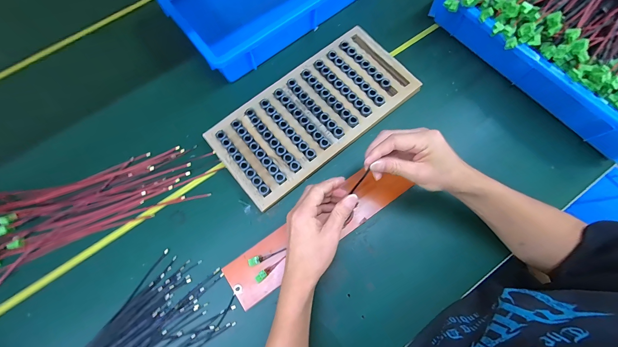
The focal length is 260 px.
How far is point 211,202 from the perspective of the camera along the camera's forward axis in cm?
44.2

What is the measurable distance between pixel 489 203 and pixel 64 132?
772 millimetres

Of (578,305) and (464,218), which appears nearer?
(578,305)

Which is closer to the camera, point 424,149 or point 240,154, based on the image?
point 424,149

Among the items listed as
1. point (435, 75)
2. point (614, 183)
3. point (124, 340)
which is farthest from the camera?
point (614, 183)

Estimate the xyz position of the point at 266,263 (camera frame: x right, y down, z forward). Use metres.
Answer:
(-0.065, 0.137, 0.397)

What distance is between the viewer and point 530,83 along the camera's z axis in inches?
17.39

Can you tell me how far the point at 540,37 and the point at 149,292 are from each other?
71.8 cm

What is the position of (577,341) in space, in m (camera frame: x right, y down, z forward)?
(0.223, 0.140, 0.217)

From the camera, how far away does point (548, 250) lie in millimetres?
348

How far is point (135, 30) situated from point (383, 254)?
63.1 centimetres

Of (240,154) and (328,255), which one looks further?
(240,154)

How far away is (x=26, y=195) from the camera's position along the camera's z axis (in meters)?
0.440

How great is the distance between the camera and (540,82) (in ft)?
1.389

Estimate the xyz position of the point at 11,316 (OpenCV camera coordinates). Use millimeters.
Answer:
(-448, 215, 394)

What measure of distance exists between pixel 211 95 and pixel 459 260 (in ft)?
1.695

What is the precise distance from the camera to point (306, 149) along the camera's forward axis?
1.414ft

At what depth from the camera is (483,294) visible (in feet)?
1.214

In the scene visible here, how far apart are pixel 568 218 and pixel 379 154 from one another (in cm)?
27.0

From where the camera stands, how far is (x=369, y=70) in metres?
0.467

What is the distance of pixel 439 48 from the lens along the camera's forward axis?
20.07 inches

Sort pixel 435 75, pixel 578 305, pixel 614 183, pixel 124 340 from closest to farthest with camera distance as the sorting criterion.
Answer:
pixel 578 305
pixel 124 340
pixel 435 75
pixel 614 183

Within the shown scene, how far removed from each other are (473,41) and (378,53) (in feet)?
0.556
